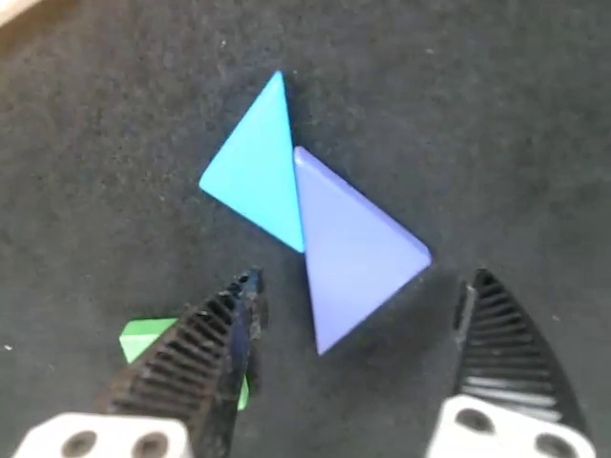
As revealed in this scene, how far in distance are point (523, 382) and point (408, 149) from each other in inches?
2.43

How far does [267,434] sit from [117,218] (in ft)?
0.343

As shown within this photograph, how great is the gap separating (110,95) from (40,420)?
13.4cm

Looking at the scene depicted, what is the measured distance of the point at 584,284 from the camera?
0.455 feet

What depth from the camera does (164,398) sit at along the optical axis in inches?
3.25

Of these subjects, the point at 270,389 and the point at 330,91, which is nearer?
the point at 330,91

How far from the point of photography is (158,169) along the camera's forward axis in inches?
4.69

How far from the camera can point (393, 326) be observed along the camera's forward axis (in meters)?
0.146

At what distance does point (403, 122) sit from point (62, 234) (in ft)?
0.336

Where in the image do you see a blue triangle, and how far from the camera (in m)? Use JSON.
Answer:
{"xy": [254, 171], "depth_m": 0.113}

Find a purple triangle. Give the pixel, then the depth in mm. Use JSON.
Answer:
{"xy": [350, 244], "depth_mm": 124}

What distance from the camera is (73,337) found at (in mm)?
147

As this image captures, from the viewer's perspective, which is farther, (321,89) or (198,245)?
(198,245)

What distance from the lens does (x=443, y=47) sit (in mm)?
105

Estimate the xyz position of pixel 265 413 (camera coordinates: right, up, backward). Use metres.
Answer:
(-0.013, -0.073, -0.167)

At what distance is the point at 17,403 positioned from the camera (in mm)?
163

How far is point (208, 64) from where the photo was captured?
0.349 feet

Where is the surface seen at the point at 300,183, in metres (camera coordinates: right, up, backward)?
(0.000, 0.010, -0.115)
